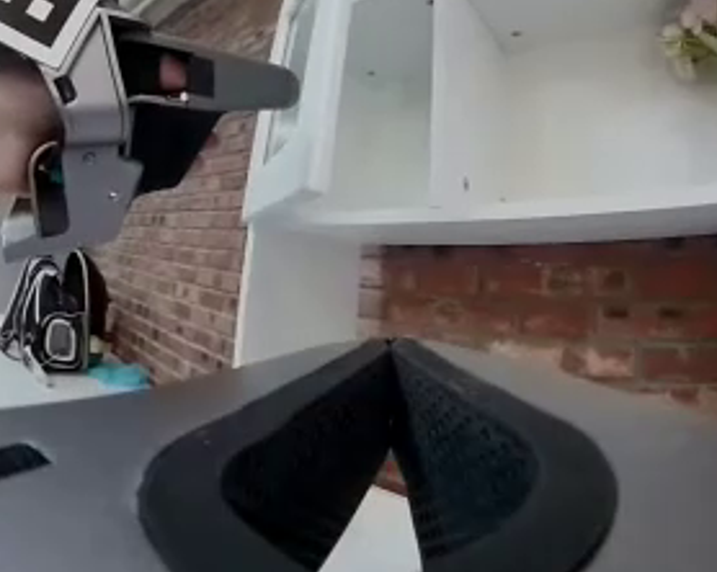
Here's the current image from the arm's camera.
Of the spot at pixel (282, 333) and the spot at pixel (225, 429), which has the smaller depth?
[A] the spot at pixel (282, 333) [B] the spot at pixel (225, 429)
[B]
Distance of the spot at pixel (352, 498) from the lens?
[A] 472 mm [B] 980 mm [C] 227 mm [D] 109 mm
[D]
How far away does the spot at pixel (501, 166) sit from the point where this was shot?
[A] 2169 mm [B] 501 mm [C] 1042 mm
[B]
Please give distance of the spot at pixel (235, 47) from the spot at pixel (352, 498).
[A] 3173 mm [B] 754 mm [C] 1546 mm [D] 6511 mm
[C]
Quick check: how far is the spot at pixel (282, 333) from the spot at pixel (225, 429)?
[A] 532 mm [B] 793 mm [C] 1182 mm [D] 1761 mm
[A]
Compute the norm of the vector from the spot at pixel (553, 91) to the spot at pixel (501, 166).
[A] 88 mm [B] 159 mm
[B]
